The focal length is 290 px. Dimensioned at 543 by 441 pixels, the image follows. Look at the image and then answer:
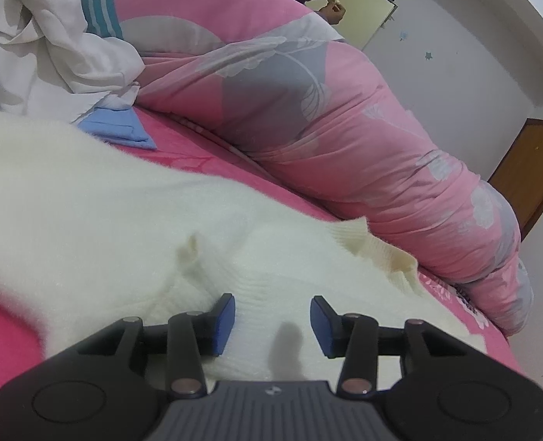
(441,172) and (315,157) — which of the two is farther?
(441,172)

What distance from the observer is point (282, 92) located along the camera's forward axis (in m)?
0.338

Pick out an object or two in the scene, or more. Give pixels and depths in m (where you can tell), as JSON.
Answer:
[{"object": "brown door", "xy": [533, 171]}, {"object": "fluffy white sweater", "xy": [96, 201], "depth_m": 0.150}]

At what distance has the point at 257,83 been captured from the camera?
332 millimetres

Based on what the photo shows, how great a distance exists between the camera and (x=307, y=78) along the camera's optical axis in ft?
1.096

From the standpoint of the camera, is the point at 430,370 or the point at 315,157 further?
the point at 315,157

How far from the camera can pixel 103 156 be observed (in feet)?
0.595

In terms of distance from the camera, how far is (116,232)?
0.463ft

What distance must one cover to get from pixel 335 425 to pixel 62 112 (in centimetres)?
28.8

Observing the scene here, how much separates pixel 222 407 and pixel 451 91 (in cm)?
267.6

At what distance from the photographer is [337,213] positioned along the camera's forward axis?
1.415 ft

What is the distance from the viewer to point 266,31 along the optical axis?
0.337 meters

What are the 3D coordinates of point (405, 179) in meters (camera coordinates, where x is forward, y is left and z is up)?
(0.395, -0.198, 0.063)

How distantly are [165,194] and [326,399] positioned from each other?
16.6 cm

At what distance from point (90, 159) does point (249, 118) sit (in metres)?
0.235

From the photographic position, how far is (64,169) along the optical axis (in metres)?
0.150

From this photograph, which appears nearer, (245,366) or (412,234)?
(245,366)

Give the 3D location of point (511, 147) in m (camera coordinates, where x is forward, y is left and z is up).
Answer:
(1.906, -2.203, 0.706)
